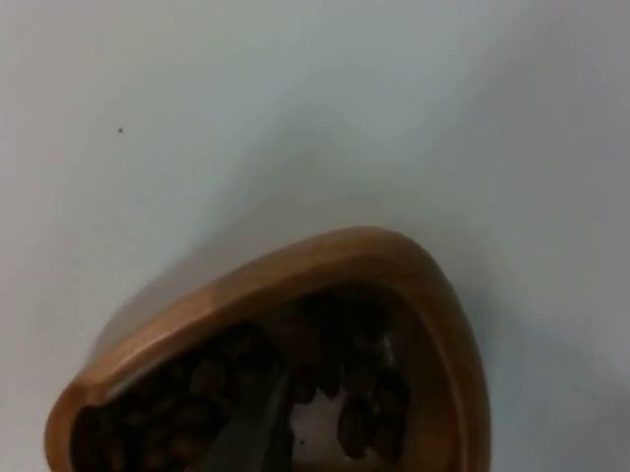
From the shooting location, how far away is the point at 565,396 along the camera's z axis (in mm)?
152

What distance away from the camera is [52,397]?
0.490 ft

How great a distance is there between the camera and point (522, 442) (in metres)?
0.153

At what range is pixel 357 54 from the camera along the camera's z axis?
14.1 centimetres

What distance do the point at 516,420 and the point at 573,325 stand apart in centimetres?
2.8

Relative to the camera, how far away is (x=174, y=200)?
145 mm

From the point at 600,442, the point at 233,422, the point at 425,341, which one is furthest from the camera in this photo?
the point at 600,442

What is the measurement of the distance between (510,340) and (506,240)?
25mm

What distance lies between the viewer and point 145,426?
5.30 inches

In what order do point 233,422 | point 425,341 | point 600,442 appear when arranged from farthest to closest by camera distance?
point 600,442
point 425,341
point 233,422

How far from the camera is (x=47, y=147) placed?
142 mm

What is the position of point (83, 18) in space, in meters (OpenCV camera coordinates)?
(-0.053, -0.054, 0.139)

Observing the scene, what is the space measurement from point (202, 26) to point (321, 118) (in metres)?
0.035

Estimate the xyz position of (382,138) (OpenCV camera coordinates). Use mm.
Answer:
(16, -28, 144)

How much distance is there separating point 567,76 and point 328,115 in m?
0.057

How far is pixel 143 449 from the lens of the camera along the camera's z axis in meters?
0.135

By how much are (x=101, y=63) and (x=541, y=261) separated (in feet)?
0.377

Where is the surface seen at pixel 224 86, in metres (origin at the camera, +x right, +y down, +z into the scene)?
(-0.021, -0.039, 0.142)

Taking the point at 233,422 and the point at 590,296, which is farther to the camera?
the point at 590,296

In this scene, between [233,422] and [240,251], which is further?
[240,251]

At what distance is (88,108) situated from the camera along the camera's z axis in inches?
5.58

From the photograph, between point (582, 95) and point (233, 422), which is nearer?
point (233, 422)

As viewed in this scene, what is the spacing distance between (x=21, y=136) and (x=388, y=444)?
4.43 inches
